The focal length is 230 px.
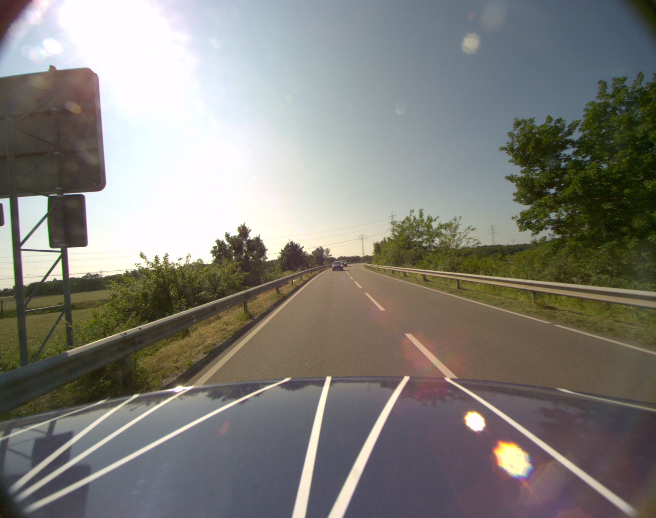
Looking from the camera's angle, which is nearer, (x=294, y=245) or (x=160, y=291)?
(x=160, y=291)

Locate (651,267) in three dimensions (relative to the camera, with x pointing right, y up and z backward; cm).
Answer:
(911, -18, -652)

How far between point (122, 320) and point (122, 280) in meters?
2.01

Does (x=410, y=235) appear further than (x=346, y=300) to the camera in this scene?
Yes

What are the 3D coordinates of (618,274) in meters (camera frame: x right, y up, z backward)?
(9.03, -0.41, -7.19)

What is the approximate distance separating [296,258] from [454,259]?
26.0 m

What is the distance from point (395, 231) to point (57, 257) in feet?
98.4

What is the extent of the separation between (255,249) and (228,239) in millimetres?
2620

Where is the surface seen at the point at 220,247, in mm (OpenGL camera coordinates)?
(-10536, 1348, -22236)

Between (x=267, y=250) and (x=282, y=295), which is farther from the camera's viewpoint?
(x=267, y=250)

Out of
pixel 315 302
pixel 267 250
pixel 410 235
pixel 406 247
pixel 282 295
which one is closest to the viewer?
pixel 315 302

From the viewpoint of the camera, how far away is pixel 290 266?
39513 millimetres

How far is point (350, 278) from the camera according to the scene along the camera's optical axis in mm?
20204

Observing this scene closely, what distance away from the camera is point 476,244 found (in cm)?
1780

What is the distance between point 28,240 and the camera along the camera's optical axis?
115 inches

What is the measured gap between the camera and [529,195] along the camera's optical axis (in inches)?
354

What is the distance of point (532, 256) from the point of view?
185ft

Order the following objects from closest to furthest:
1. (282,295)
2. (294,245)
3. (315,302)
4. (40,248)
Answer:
1. (40,248)
2. (315,302)
3. (282,295)
4. (294,245)

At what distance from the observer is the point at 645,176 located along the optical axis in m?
7.36

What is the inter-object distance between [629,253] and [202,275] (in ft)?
53.8

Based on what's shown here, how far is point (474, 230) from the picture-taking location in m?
18.1

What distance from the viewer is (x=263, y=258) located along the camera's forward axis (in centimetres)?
2293

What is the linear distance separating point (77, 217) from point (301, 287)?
37.7ft
